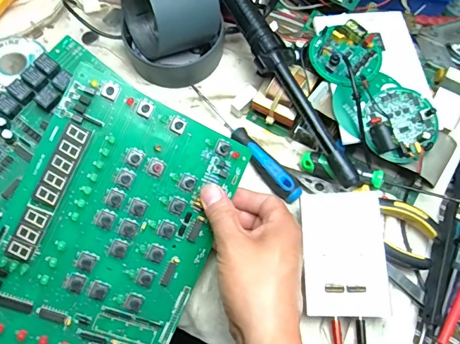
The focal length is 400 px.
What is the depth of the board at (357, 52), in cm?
39.5
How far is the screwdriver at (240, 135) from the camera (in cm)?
40.8
